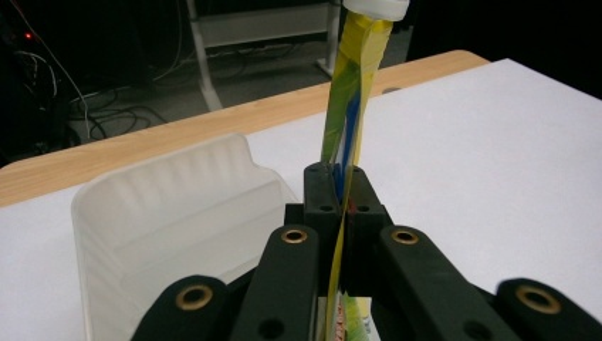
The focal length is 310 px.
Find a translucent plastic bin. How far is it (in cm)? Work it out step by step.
Position in the image: (198, 226)
Edge pixels: (80, 276), (269, 169)
Apparent span = sqrt((269 - 80)^2 + (276 - 169)^2) = 217 px
True span: about 15.3 cm
Depth = focal length * true span / apparent span = 310 * 15.3 / 217 = 21.9 cm
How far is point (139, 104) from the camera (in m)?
1.548
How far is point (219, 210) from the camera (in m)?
0.228
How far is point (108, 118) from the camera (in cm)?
146.4
